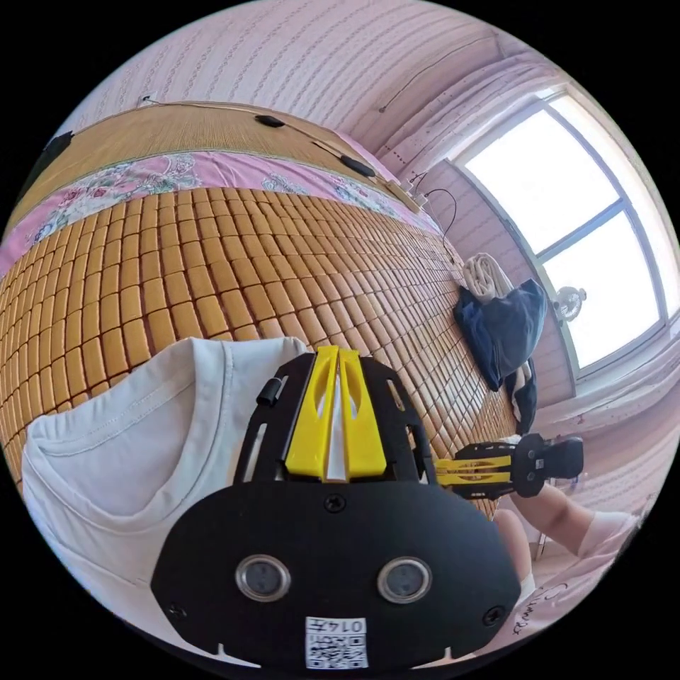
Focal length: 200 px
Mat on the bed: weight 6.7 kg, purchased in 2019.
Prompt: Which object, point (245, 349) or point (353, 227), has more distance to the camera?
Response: point (353, 227)

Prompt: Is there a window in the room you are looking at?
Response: Yes, there is a bright window on the right side of the view.

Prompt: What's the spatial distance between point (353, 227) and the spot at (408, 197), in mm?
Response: 534 mm

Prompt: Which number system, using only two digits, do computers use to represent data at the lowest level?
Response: Binary

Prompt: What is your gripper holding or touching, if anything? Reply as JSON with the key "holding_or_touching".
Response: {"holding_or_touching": "white shirt"}

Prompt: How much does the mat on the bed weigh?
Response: The mat on the bed weighs 6.7 kg.

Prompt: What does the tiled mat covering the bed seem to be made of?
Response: The mat seems to be made of small bamboo or wood tiles.

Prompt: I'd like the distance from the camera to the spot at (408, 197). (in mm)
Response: 638 mm

